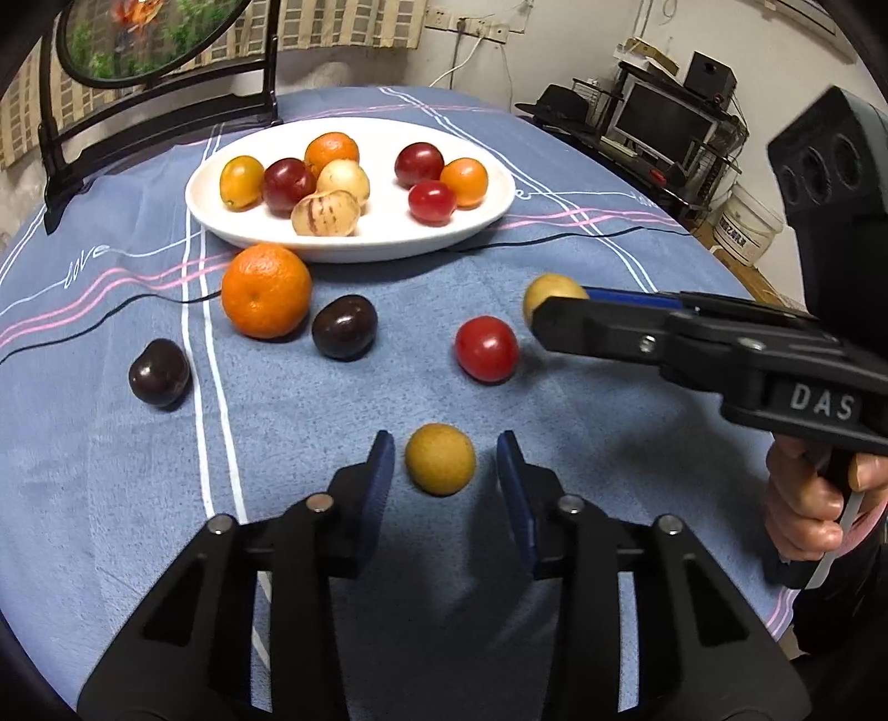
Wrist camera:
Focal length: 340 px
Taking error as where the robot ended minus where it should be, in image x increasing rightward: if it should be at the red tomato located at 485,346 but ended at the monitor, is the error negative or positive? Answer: positive
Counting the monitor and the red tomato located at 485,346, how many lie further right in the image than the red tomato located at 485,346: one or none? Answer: one
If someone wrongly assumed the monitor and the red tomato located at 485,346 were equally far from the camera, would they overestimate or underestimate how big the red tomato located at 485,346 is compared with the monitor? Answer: overestimate
